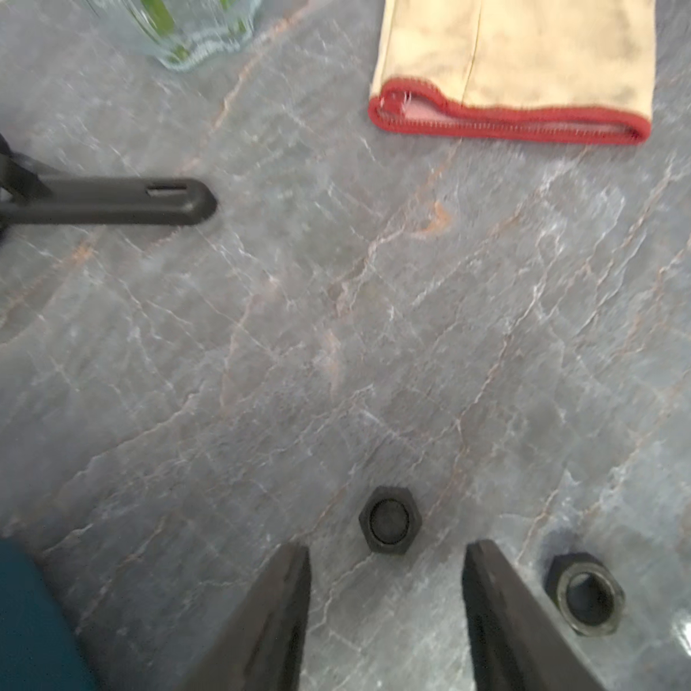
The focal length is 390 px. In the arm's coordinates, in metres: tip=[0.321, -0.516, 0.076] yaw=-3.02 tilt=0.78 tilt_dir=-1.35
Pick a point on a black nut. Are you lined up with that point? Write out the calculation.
Black nut: at (392, 514)
Spot straight below the gripper: (394, 527)
Gap right in the image ≈ -0.001 m
Gap up in the image ≈ 0.004 m
Image right, in the arm's axes = (cos(yaw), sin(yaw)) = (cos(-3.02), sin(-3.02)) = (-0.993, -0.121)
Image up, in the arm's axes = (-sin(yaw), cos(yaw)) = (0.121, -0.993)
Move = gap right × image right + gap up × image up = -0.001 × (-0.993, -0.121) + 0.004 × (0.121, -0.993) = (0.001, -0.004) m
Target = tip + move = (0.321, -0.516) + (0.001, -0.004) = (0.322, -0.520) m
Length of the move = √(0.001² + (-0.004)²) = 0.004 m
Lined up (within 0.02 m)? 0.004 < 0.02, so yes
